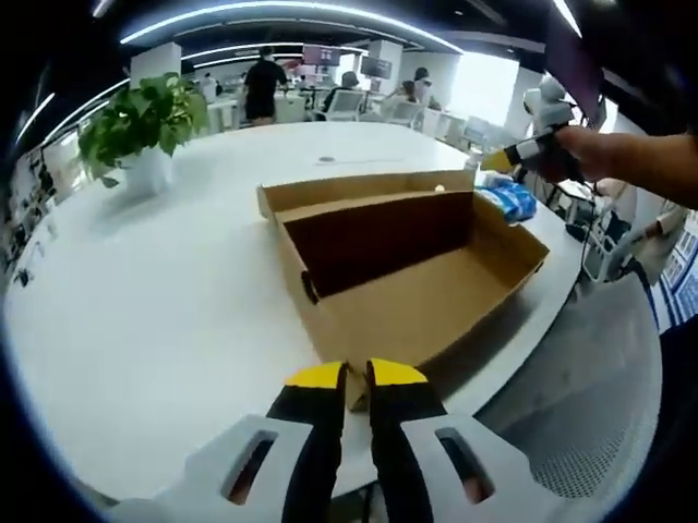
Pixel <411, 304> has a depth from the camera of 24.7 cm.
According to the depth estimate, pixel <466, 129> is 381.6 cm from the camera.
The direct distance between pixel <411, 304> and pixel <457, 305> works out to 5.7 cm.
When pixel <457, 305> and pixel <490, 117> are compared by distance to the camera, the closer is pixel <457, 305>.
